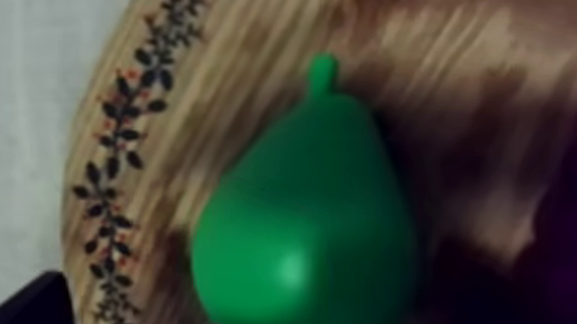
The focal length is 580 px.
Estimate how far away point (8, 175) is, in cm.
26.3
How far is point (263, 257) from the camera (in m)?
0.15
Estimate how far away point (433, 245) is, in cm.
19.7
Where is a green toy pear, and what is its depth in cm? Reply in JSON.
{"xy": [304, 251], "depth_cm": 14.8}
